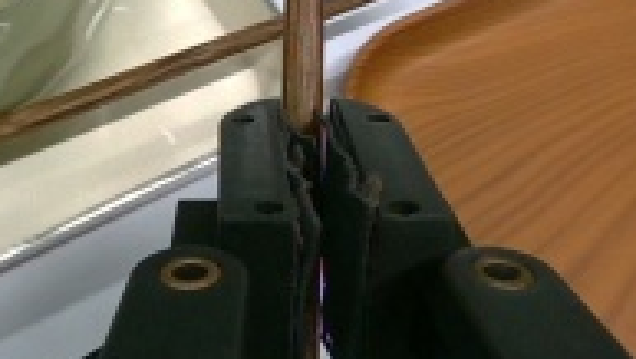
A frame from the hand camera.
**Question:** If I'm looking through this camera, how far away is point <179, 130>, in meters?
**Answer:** 0.180

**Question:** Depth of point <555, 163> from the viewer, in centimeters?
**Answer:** 18.4

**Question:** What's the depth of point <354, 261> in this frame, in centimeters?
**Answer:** 8.4

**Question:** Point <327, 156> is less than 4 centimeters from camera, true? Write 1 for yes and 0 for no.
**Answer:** 0

